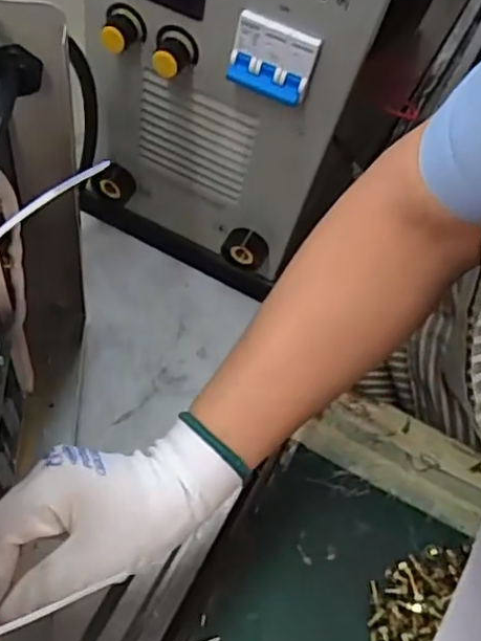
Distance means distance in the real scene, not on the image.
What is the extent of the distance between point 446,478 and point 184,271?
28.2 cm

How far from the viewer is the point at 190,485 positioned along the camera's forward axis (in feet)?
1.169

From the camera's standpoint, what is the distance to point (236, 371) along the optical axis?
376 millimetres

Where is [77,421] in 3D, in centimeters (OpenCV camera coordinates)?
(-13.5, 8.3, 53.4)

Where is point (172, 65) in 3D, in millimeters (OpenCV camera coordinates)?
(-48, -173, 450)

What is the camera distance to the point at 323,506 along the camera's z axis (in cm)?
52.7

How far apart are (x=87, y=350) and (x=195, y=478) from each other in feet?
0.802

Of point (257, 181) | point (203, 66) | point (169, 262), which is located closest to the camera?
point (203, 66)

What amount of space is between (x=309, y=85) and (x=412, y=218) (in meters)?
0.130

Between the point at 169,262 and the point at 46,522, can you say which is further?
the point at 169,262

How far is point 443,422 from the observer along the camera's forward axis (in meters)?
0.620

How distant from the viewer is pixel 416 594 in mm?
499

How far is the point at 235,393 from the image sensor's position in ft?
1.218

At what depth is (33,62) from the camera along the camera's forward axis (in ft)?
1.114

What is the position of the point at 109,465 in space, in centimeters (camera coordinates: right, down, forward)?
(-7.1, 7.8, 35.3)

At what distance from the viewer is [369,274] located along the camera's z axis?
365 mm

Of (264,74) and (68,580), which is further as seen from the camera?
(264,74)

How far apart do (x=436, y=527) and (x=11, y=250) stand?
381mm

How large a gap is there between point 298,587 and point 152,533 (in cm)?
18.9

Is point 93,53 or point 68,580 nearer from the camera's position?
point 68,580

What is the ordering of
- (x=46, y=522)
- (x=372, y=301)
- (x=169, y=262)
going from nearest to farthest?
1. (x=46, y=522)
2. (x=372, y=301)
3. (x=169, y=262)

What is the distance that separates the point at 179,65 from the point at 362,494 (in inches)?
13.79

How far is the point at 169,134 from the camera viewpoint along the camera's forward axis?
0.530 m
